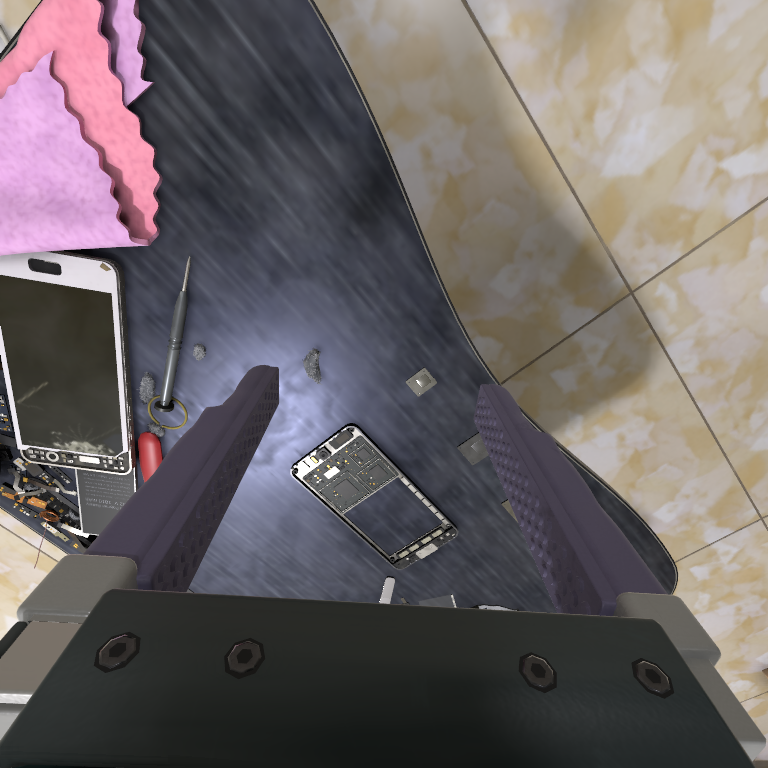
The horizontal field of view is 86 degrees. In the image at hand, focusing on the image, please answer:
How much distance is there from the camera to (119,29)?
0.205 m

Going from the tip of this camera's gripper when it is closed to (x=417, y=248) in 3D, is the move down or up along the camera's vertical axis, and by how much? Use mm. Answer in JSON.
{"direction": "up", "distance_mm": 87}

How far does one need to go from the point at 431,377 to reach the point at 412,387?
15mm

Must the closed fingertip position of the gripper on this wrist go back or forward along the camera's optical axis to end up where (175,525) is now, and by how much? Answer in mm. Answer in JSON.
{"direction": "back", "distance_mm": 86}

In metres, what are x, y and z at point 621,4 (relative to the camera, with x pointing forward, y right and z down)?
(0.424, 0.246, -0.393)

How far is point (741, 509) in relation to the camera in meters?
0.693

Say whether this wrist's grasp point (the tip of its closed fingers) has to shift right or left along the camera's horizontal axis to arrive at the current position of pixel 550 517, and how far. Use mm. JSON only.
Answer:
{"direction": "right", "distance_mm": 42}

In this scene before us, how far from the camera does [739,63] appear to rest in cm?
44.5

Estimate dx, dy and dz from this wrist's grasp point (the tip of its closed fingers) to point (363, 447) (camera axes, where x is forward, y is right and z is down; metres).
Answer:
(0.137, -0.013, 0.043)

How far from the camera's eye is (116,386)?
27.5cm

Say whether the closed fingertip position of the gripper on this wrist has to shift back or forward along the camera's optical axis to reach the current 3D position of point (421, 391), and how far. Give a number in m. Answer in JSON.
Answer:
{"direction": "forward", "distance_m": 0.120}

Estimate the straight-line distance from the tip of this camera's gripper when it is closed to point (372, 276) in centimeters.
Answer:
11.5

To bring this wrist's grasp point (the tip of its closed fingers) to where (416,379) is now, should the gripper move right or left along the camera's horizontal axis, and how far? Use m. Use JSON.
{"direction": "right", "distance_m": 0.025}

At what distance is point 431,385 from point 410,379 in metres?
0.016

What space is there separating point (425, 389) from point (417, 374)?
1.3cm

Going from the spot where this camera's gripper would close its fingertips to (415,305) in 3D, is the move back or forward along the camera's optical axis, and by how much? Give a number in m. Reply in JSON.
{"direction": "forward", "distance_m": 0.097}

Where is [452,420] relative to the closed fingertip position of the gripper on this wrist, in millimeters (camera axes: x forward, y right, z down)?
(131, 52, 23)

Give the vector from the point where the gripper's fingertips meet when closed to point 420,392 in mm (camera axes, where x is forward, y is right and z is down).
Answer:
(121, 28, 2)

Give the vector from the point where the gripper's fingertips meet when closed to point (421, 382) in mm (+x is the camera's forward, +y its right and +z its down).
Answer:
(117, 28, -5)

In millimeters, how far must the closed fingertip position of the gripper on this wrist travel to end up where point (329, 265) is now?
120
